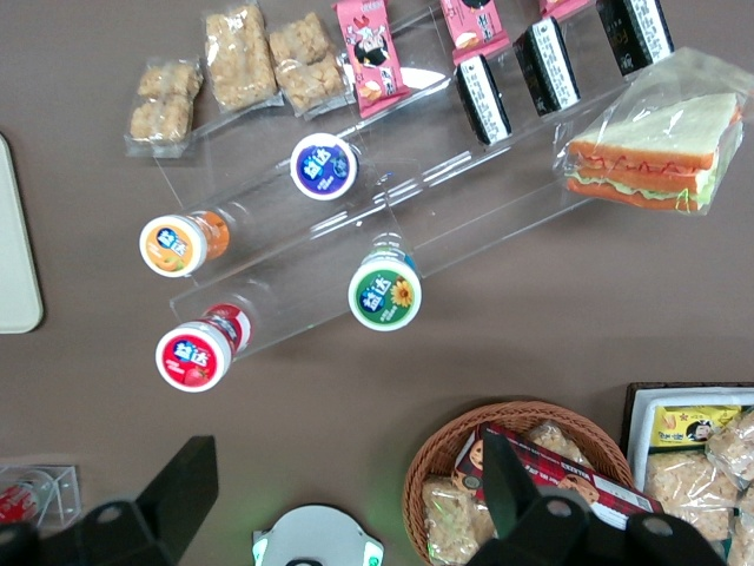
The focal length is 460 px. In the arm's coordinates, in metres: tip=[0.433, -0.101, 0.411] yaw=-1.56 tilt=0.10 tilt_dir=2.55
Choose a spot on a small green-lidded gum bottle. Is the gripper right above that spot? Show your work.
Small green-lidded gum bottle: pixel (387, 294)
Going straight down, the gripper lands at: (384, 301)
Gap right in the picture ≈ 0.002 m
Gap up in the picture ≈ 0.006 m
Picture right, in the arm's axes = (cos(yaw), sin(yaw)) = (cos(-1.56), sin(-1.56)) = (0.011, -1.000)
Picture up, in the arm's axes = (-sin(yaw), cos(yaw)) = (1.000, 0.011)
Move = gap right × picture right + gap up × picture up = 0.002 × (0.011, -1.000) + 0.006 × (1.000, 0.011) = (0.006, -0.002) m
Goal = tip + move = (0.433, -0.101) + (0.006, -0.002) = (0.439, -0.103) m
Length of the move = √(0.006² + (-0.002)²) = 0.006 m
Lined up (within 0.02 m)? 0.006 < 0.02, so yes
